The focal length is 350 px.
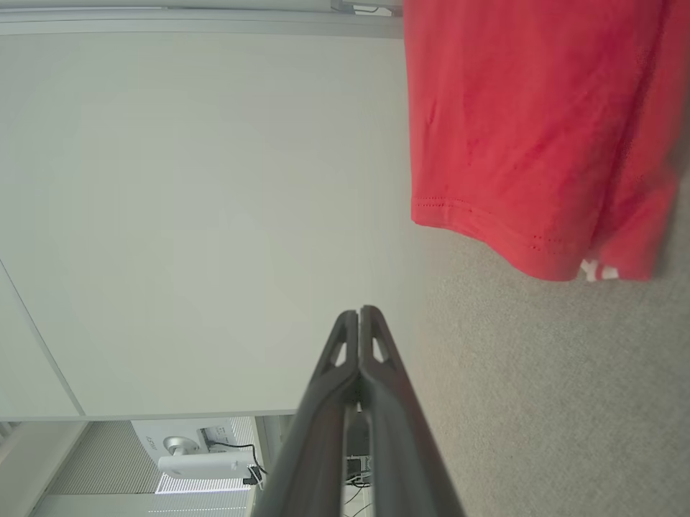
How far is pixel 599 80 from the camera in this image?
0.13 meters

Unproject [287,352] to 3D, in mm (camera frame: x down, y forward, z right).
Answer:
(265, 978, -159)

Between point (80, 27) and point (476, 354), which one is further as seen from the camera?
point (80, 27)

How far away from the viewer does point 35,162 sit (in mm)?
766

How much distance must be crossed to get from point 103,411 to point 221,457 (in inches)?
21.05

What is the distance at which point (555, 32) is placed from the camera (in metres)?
0.14

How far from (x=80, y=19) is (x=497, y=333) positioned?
88.5 cm

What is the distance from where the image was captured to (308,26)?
68.8cm

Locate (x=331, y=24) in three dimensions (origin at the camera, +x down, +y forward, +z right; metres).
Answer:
(-0.433, 0.687, -0.024)

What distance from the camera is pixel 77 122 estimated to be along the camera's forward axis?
2.430ft

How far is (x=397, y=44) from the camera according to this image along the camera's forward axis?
70.1 cm

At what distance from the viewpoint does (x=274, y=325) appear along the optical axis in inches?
37.08

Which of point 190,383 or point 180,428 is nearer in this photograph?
point 190,383

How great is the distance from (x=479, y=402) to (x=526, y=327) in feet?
0.34

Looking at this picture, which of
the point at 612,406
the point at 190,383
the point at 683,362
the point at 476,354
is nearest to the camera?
the point at 683,362

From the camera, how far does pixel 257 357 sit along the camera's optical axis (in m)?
0.98

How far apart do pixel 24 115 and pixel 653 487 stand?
104.7 cm

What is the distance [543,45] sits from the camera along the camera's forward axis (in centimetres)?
14.4

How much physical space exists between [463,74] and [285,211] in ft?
2.20

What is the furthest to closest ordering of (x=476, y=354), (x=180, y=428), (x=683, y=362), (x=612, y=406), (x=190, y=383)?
1. (x=180, y=428)
2. (x=190, y=383)
3. (x=476, y=354)
4. (x=612, y=406)
5. (x=683, y=362)

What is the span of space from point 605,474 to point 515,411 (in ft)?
0.24

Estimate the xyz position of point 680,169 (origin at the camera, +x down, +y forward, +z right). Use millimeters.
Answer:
(-33, 125, 123)

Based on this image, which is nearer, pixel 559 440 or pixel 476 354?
pixel 559 440
